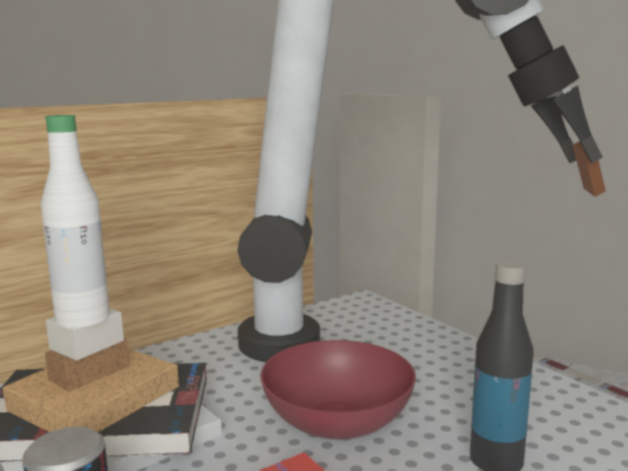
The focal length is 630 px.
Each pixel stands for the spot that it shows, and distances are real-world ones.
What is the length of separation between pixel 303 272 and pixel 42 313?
0.553 m

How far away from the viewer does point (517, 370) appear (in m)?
0.653

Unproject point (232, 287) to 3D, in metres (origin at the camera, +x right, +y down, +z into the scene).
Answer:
(-0.172, 0.110, 1.320)

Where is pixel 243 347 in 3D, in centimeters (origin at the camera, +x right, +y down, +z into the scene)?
(-10.8, 17.3, 96.8)

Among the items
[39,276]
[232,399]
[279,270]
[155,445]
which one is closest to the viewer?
[155,445]

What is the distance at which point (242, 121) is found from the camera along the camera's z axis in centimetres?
125.4

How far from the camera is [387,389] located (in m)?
0.822

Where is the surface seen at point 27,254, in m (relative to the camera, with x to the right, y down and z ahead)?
(-0.488, 0.033, 1.074)

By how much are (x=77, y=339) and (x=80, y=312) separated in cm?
3.0

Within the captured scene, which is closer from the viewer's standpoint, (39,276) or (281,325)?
(281,325)

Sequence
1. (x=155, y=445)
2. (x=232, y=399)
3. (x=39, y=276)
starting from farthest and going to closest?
(x=39, y=276) > (x=232, y=399) > (x=155, y=445)

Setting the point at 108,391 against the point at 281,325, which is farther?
the point at 281,325

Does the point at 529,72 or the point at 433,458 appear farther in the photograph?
the point at 529,72

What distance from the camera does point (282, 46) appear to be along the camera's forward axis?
2.821 ft

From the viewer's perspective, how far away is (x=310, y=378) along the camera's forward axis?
0.853 meters

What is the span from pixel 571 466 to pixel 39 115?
36.72 inches

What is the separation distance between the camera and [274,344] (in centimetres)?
93.9

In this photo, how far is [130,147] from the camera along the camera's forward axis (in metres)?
1.136

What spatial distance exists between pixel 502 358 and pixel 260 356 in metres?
0.410

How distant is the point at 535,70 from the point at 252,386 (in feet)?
1.903

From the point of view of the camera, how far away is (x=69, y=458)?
51.7cm

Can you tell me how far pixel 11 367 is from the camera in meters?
1.097

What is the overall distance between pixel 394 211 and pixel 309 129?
1.119 meters
